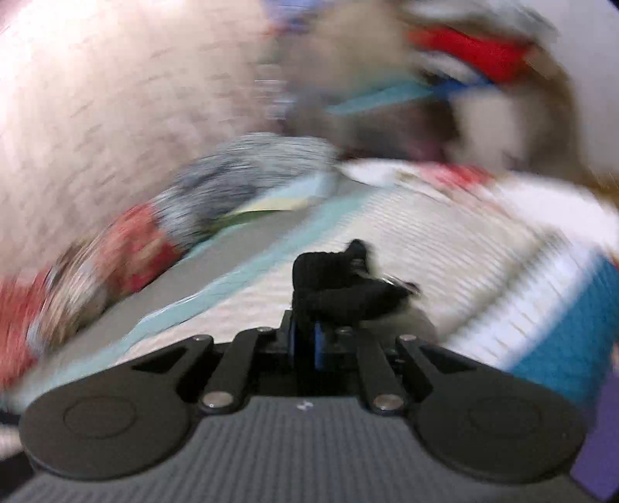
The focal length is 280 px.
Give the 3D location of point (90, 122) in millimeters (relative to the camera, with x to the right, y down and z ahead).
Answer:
(-1014, -608, 1009)

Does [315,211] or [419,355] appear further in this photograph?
[315,211]

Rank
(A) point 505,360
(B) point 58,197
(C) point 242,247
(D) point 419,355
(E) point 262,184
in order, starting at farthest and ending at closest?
(B) point 58,197 > (E) point 262,184 > (C) point 242,247 > (A) point 505,360 > (D) point 419,355

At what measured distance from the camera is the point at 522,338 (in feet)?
0.496

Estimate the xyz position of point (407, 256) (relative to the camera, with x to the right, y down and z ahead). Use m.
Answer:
(0.114, 0.008, 0.297)

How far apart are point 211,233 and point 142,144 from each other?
790 millimetres

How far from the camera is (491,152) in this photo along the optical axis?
16.05 inches

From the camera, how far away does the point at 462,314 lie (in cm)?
20.0

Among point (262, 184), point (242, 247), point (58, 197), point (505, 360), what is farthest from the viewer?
point (58, 197)

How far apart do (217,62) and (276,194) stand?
0.923 m

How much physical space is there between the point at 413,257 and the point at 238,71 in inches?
50.77

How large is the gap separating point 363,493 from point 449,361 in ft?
0.168

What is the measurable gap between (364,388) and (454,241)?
0.260 metres

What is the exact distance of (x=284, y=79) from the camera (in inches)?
43.98

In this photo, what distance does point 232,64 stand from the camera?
1.144 m

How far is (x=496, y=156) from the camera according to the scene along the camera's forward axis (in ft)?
1.315

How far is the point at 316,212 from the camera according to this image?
1.817 ft

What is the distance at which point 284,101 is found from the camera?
49.34 inches

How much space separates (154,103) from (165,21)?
1.485ft

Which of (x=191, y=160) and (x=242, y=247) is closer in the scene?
(x=242, y=247)

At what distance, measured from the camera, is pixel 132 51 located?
0.966 m

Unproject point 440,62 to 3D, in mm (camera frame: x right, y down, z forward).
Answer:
(239, -321, 380)

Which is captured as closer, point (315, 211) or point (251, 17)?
point (315, 211)
